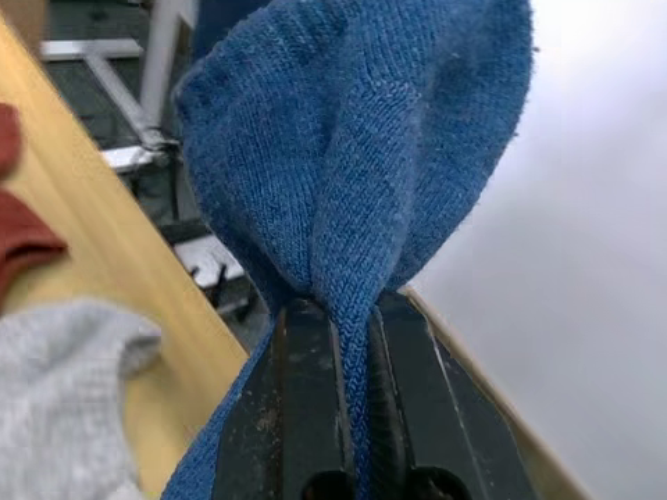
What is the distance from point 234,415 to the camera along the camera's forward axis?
0.07 metres

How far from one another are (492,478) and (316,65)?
0.239 feet

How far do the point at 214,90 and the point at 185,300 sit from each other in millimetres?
172

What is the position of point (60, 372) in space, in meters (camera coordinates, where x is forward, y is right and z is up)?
(0.203, -0.106, -0.048)

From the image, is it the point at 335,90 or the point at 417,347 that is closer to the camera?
the point at 417,347

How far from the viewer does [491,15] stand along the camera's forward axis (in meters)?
0.10

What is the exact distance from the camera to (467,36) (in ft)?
0.34

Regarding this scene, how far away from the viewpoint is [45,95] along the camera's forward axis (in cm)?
32.2

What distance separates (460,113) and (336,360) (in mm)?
58

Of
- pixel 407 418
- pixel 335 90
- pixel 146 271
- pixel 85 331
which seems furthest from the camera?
pixel 146 271

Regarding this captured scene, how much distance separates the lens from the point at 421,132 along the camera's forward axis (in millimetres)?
103

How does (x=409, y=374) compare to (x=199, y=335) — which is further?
(x=199, y=335)

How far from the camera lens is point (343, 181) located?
0.09 meters

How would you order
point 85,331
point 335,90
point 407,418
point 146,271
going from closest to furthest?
point 407,418
point 335,90
point 85,331
point 146,271

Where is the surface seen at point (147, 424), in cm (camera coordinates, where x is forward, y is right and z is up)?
(21.1, -7.4, -6.9)

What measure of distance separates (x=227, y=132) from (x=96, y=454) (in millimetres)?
145

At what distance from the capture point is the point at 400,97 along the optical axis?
0.310ft

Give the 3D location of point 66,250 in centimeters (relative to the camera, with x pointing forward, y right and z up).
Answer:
(25.0, -12.7, 0.0)

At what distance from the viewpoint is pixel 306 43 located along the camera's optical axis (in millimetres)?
98

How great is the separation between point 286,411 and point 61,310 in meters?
0.19

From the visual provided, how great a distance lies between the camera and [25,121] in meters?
0.30

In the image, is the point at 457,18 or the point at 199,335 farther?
the point at 199,335

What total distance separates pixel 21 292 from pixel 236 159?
174 mm
